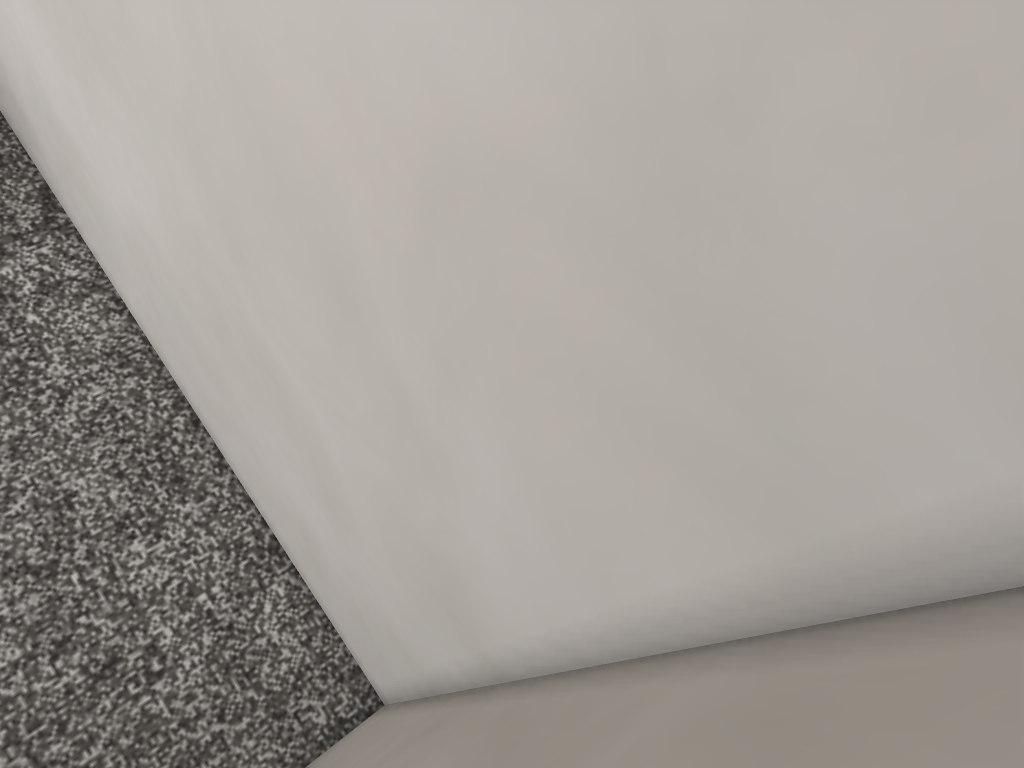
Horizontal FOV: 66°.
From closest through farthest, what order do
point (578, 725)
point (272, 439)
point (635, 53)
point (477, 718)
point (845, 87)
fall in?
point (845, 87)
point (635, 53)
point (578, 725)
point (477, 718)
point (272, 439)

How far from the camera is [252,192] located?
77.6 cm

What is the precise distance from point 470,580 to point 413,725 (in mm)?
358

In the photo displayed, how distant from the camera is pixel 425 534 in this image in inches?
33.90

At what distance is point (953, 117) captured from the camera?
251 millimetres

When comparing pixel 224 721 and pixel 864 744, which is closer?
pixel 864 744

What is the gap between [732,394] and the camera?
38.8 cm

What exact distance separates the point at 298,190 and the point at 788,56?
0.495 m

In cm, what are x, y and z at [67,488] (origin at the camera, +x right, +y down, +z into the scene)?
(-86.7, 20.4, 153.6)

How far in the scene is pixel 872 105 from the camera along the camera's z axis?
0.269 meters

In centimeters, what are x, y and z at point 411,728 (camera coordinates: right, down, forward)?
(-13.3, 45.6, 104.2)

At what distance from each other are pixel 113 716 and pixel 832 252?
5.035 ft

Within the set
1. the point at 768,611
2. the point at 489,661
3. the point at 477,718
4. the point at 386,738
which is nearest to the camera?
the point at 768,611

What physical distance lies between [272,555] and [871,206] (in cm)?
151.7

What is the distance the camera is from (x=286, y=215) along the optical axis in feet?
2.411

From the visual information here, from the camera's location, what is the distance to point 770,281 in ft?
1.107

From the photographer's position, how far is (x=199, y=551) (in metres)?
1.567

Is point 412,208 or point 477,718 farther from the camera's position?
point 477,718

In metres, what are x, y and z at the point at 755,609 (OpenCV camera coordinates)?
(0.141, 0.131, 0.457)

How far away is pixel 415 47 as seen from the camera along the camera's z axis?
0.455 m

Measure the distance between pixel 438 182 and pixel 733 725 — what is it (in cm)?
35.4

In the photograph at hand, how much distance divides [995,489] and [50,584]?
159.6 cm

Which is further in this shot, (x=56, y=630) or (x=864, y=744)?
(x=56, y=630)
